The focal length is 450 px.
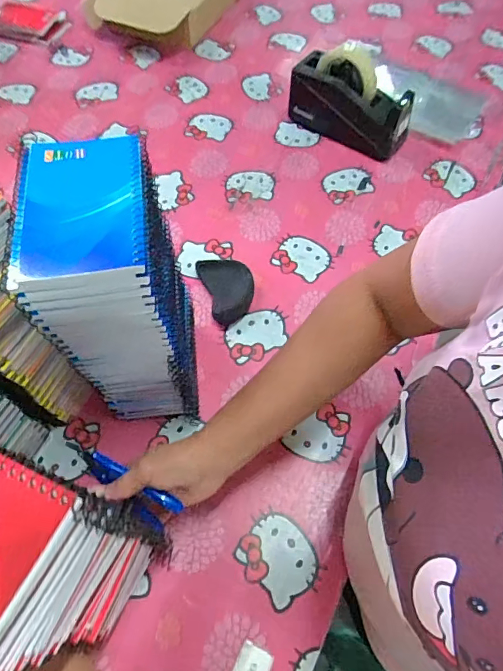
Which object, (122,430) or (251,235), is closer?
(122,430)

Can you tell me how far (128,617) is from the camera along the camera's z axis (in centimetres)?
43.6

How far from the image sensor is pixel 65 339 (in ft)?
1.17

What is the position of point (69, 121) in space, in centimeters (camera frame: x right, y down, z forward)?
(-33.3, -39.1, 81.8)

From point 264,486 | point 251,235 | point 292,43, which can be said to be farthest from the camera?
point 292,43

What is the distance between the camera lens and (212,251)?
656mm

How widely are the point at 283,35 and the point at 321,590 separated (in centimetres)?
101.6

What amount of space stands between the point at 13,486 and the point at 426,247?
0.30 metres

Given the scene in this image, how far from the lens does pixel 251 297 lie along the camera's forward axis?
60.7cm

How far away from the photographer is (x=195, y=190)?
720mm

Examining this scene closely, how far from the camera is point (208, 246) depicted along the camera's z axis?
663 millimetres

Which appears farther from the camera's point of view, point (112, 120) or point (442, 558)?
point (112, 120)

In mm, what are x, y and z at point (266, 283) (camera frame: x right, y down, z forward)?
(22, -73, 627)

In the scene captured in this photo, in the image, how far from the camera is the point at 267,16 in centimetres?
97.8

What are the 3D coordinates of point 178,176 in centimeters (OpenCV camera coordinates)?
(-11.9, -26.0, 73.3)

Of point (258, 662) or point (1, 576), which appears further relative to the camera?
point (258, 662)

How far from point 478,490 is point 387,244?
0.48 metres

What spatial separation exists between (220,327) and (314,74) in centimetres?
43.9

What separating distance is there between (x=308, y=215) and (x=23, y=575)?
59.6 cm

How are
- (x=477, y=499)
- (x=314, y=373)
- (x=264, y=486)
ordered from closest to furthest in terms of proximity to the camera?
(x=477, y=499) → (x=314, y=373) → (x=264, y=486)

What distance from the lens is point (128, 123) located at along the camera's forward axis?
31.17 inches

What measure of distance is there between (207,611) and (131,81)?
2.937ft

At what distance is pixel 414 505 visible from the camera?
28.4 cm
